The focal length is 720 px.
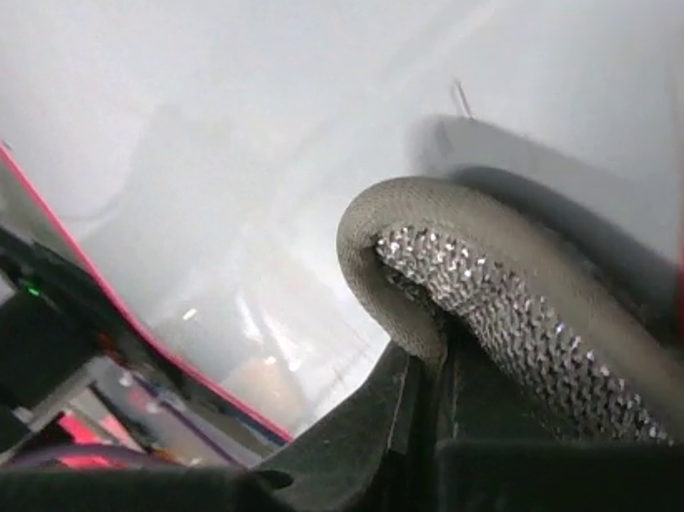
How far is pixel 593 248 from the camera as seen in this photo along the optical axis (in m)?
0.103

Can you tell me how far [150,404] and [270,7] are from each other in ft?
1.685

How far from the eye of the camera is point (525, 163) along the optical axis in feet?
0.329

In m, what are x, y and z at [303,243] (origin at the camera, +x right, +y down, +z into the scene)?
(-0.008, -0.003, 0.181)

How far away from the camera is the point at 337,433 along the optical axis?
0.294 ft

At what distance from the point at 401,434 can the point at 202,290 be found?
0.665ft

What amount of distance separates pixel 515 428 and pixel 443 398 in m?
0.017

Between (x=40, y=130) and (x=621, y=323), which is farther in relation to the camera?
(x=40, y=130)

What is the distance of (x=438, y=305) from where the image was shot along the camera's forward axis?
12.3cm

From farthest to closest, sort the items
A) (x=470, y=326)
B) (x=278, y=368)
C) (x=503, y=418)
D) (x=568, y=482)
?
(x=278, y=368) → (x=470, y=326) → (x=503, y=418) → (x=568, y=482)

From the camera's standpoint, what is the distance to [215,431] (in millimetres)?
500

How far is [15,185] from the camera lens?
1.269 ft

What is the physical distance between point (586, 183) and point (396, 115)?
0.111ft

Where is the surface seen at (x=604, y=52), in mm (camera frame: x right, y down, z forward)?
(29, -23, 77)

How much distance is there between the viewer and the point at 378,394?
0.103m

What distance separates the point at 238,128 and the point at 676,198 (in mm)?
101

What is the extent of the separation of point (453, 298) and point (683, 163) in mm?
47

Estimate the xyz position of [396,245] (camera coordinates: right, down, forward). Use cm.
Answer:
(1.0, -0.2, 12.1)

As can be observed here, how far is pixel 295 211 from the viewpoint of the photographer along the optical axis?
0.561 feet

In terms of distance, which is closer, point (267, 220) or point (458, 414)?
point (458, 414)

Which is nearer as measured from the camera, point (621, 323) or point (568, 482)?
point (568, 482)

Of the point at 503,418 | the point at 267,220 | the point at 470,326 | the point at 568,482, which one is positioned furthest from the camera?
the point at 267,220

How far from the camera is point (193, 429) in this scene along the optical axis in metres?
0.548
